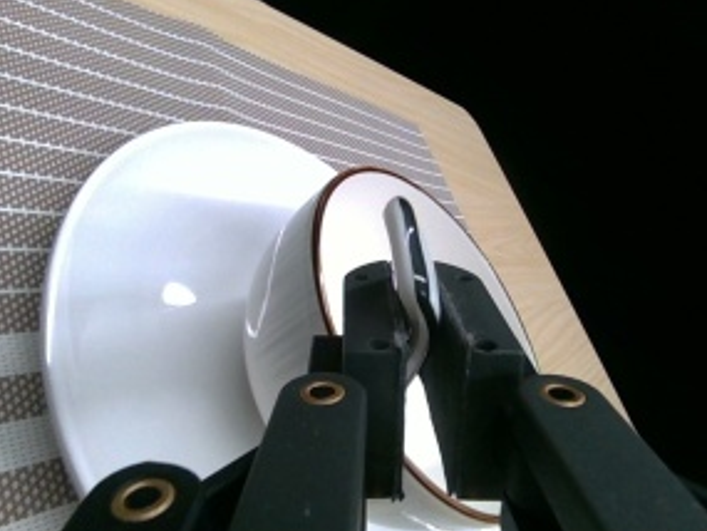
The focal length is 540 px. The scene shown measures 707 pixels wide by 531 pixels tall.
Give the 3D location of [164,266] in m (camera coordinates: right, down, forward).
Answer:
(-0.063, 0.000, 0.181)

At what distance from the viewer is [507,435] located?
0.075 meters

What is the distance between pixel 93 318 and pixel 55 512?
1.96 inches

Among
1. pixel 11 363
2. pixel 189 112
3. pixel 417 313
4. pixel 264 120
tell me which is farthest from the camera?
pixel 264 120

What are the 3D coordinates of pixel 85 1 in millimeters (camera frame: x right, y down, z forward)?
(-110, -108, 222)

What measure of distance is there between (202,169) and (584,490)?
0.603 feet

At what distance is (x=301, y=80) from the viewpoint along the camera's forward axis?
0.327 metres

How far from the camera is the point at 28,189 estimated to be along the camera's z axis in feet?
0.538

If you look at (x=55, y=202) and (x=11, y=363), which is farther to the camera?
(x=55, y=202)

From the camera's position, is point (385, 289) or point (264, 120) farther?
point (264, 120)

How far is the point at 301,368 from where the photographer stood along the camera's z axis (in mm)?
127

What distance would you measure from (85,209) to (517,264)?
1.239 feet

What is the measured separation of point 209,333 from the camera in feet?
0.599

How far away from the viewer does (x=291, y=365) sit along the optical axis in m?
0.134

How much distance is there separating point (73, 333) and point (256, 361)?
49 millimetres

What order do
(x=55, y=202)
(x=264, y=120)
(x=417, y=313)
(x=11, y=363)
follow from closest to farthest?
1. (x=417, y=313)
2. (x=11, y=363)
3. (x=55, y=202)
4. (x=264, y=120)

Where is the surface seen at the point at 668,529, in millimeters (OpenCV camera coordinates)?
(28, 24, 48)

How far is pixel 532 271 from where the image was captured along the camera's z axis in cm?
48.4

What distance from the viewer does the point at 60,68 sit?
196mm

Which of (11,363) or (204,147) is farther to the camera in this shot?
(204,147)

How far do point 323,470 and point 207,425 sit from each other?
0.386ft

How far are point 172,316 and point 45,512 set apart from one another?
0.213 feet

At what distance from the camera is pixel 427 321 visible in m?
0.093
